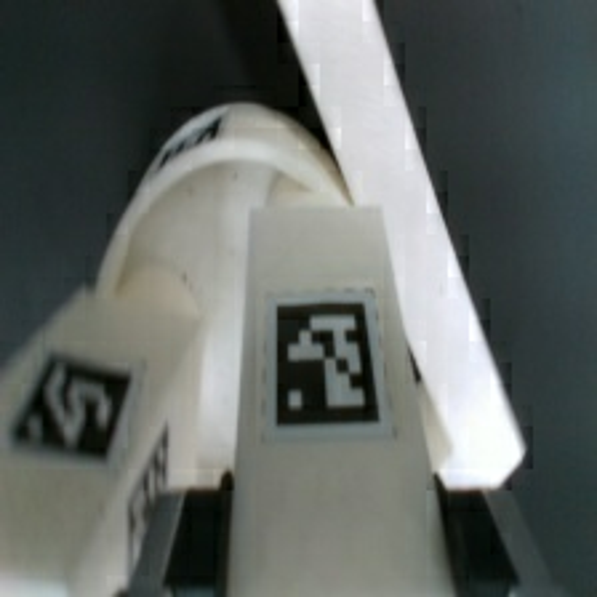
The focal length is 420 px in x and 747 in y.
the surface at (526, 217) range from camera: 17 cm
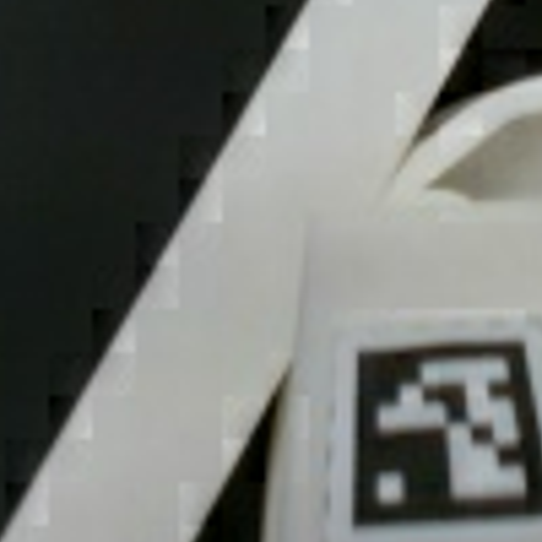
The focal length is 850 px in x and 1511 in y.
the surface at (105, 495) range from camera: 13 cm
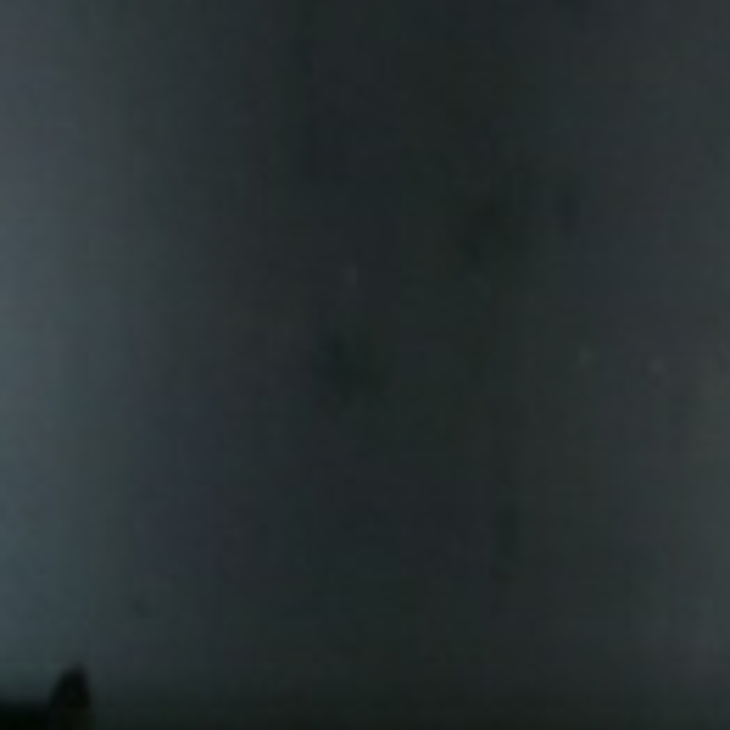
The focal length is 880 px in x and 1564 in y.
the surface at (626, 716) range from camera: 18 cm
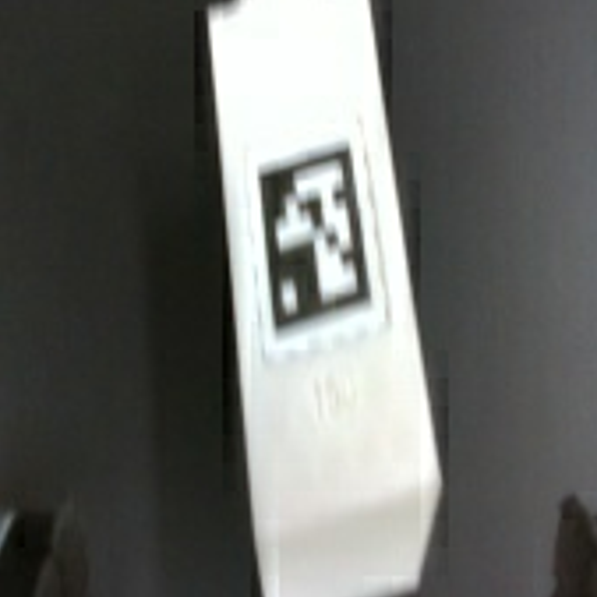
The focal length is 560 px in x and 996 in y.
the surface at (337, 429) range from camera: 11 cm
